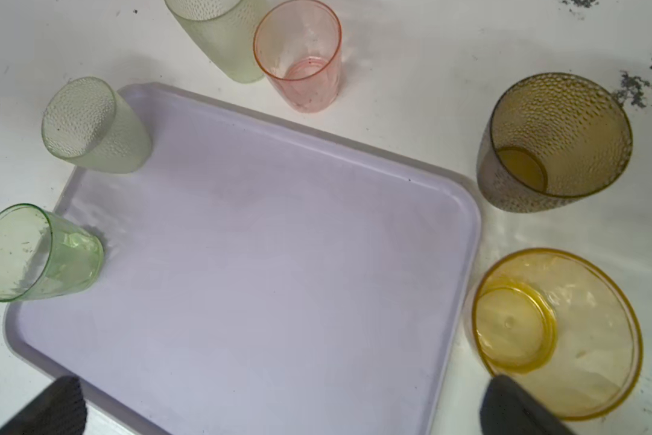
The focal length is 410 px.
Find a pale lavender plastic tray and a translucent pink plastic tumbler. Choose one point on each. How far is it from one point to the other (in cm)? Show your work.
Pale lavender plastic tray: pixel (259, 331), depth ≈ 34.2 cm
Translucent pink plastic tumbler: pixel (299, 29), depth ≈ 36.9 cm
Gap in the image plane ≈ 24.7 cm
Depth gap = 36.9 − 34.2 = 2.7 cm
Straight-line distance = √(gap in the image plane² + depth gap²) = √(24.7² + 2.7²) = 24.8 cm
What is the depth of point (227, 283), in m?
0.360
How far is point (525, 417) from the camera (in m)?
0.079
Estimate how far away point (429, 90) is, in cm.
37.5
